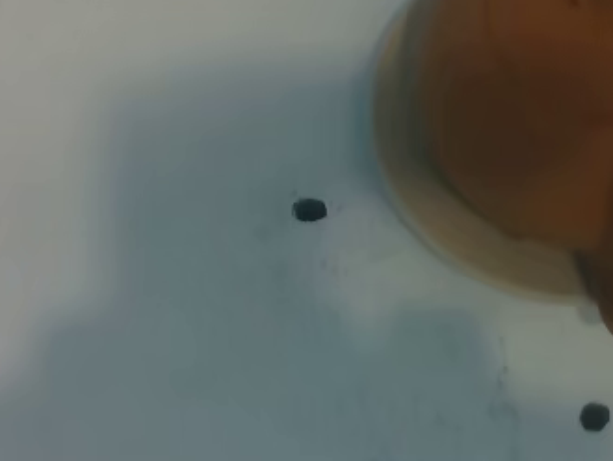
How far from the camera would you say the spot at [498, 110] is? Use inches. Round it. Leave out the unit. 10
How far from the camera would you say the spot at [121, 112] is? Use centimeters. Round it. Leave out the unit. 33
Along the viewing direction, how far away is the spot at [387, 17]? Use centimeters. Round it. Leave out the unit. 33
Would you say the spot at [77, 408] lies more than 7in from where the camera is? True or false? True.
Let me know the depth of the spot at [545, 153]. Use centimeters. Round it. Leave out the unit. 25
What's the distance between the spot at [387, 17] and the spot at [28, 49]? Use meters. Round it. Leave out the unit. 0.10
